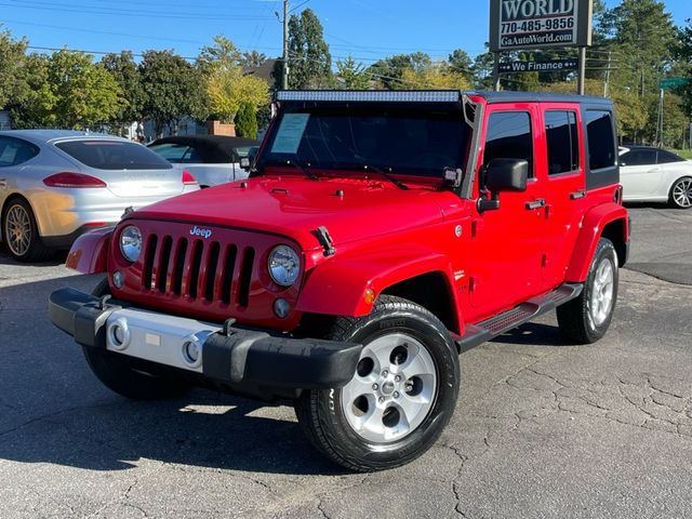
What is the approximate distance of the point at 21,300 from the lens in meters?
7.02

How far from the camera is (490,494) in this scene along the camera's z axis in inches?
136

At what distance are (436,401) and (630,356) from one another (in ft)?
8.52

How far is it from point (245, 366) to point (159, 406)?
1.58 m

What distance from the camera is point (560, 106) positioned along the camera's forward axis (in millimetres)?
5457

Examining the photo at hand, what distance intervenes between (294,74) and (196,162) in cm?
6721

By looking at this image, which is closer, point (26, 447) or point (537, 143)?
point (26, 447)

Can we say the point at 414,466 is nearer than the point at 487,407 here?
Yes

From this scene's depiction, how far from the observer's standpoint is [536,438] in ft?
13.5

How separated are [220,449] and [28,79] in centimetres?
4317

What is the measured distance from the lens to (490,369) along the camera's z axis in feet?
17.3

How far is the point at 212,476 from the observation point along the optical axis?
3629 millimetres

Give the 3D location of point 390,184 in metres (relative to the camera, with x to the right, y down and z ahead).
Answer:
(0.27, -0.45, 4.42)

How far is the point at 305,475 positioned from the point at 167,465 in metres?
0.71

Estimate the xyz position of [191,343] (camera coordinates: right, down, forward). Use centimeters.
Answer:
(-68, 37, 329)

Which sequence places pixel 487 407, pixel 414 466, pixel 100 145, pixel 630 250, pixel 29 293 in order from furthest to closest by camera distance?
pixel 630 250 → pixel 100 145 → pixel 29 293 → pixel 487 407 → pixel 414 466

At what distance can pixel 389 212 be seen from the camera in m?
3.87

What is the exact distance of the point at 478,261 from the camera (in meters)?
4.36

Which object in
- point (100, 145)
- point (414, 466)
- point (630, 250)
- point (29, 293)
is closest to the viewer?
point (414, 466)

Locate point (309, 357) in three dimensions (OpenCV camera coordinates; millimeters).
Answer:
(-152, 410, 3119)

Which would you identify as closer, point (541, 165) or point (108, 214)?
point (541, 165)

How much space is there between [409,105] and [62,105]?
1715 inches

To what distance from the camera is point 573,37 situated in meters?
20.5
